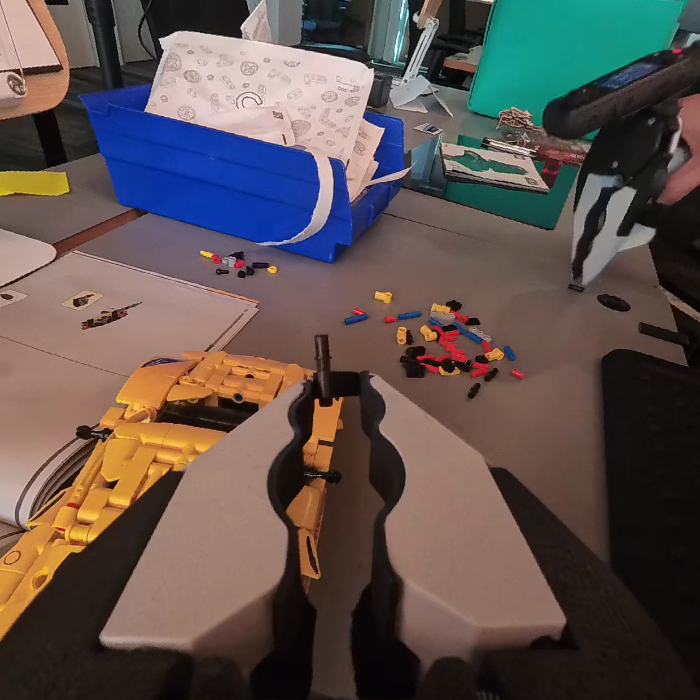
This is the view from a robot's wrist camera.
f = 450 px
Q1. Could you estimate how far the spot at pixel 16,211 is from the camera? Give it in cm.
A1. It's about 50.2 centimeters away.

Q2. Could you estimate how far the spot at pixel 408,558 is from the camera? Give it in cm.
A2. It's about 7.1 centimeters away.

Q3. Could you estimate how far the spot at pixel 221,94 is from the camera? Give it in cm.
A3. It's about 55.4 centimeters away.

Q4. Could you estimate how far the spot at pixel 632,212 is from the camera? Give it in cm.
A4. It's about 44.7 centimeters away.

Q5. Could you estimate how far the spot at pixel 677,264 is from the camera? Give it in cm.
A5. It's about 102.2 centimeters away.

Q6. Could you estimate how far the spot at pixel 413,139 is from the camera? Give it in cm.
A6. It's about 100.3 centimeters away.

